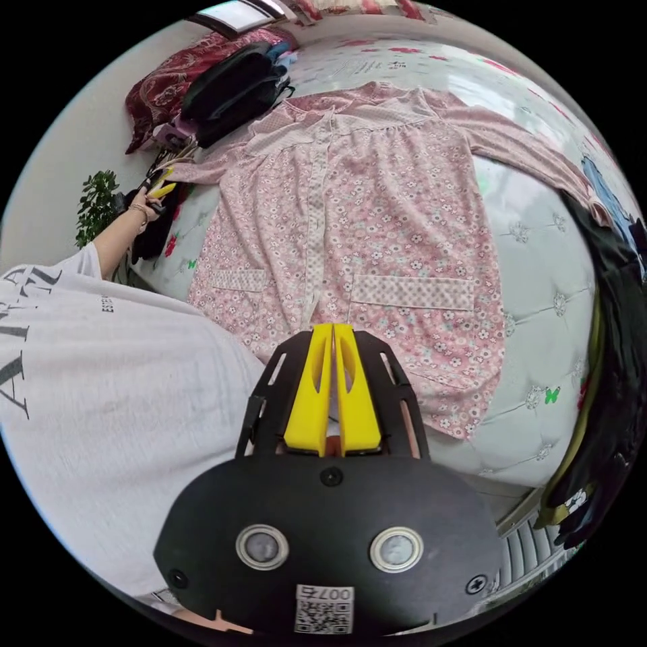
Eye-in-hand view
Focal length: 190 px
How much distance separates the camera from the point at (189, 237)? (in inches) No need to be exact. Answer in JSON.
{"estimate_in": 16}
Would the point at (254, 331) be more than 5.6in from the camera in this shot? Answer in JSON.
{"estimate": true}
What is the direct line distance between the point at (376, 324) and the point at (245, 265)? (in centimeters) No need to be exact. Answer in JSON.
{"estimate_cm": 24}
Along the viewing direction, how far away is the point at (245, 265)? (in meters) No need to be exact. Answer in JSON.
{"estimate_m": 0.31}
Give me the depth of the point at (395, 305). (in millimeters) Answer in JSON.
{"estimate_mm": 215}
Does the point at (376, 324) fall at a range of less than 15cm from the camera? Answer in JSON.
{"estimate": false}
